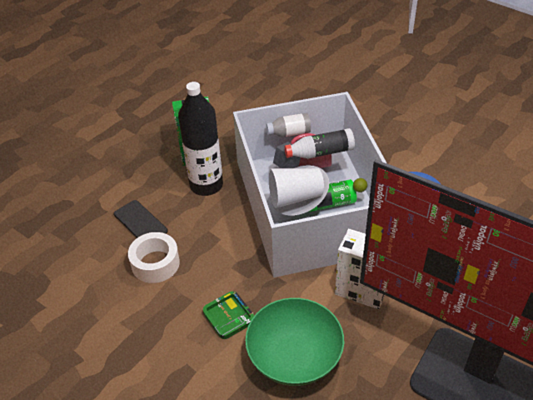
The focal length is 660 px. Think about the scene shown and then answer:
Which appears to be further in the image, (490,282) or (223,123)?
(223,123)

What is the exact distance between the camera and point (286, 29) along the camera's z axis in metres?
2.22

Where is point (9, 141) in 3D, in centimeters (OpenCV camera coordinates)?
(-72.5, -16.6, 186.0)

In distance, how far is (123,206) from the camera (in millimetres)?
1657

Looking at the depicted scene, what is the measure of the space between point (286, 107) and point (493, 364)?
787 mm

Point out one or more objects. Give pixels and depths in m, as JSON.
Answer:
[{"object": "bottle", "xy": [321, 144], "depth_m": 1.572}, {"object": "block", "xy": [283, 158], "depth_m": 1.617}]

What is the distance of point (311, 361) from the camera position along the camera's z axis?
134.2 cm

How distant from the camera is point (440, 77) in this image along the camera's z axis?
2.00 metres

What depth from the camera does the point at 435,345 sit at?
4.433ft

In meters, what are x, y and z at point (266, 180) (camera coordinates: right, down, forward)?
(-0.001, -0.051, 1.713)

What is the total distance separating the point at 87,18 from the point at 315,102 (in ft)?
3.45

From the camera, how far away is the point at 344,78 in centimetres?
201.5

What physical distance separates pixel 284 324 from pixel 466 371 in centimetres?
37.7

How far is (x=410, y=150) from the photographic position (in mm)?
1780

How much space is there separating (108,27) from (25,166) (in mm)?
704

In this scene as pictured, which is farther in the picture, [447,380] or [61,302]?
[61,302]

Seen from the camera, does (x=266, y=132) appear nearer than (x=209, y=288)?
No

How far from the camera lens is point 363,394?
1292mm
